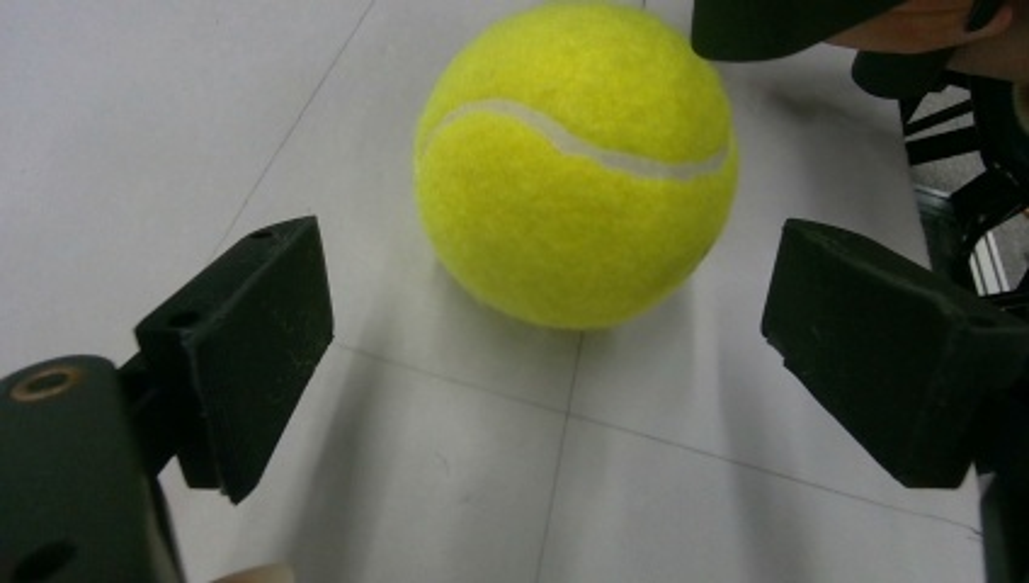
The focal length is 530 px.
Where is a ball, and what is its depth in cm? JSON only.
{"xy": [576, 163], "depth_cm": 8.1}
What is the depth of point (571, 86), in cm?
8.3
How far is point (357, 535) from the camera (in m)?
0.104
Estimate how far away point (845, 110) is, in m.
0.206
